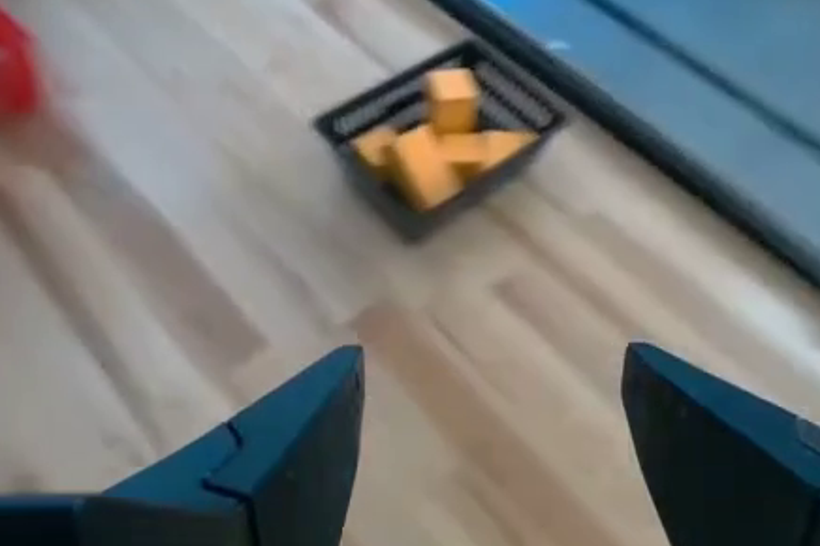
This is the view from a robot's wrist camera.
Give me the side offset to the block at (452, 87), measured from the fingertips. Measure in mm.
7 mm to the left

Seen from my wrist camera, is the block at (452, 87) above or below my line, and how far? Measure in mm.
20 mm up

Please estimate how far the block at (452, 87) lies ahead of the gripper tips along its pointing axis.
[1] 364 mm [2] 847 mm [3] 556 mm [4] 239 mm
[1]

